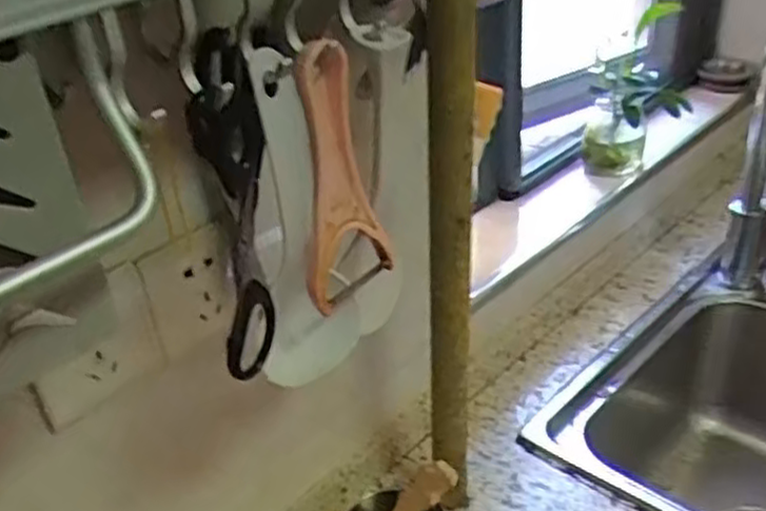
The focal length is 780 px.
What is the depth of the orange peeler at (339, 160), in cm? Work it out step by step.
Edge pixels: (312, 40), (329, 315)
Actual size ≈ 14.7 cm
Size in pixels = √((329 - 312)² + (315 - 40)²) = 276 px
Depth = focal length · actual size / size in pixels = 780 · 14.7 / 276 = 41.5 cm
